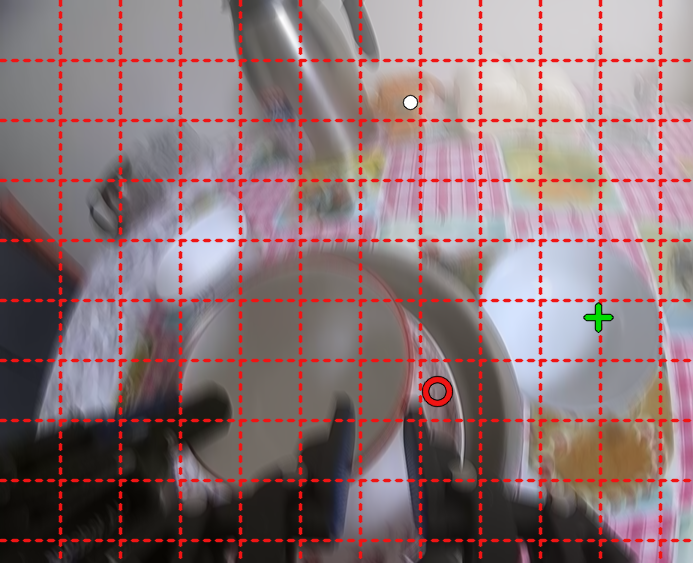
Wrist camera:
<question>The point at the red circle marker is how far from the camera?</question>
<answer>roughly 15.6 cm</answer>
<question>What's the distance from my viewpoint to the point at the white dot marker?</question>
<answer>roughly 35.1 cm</answer>
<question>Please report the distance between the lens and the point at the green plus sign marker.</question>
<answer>roughly 16.9 cm</answer>
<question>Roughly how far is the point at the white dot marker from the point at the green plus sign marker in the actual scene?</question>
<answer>roughly 31.2 cm</answer>
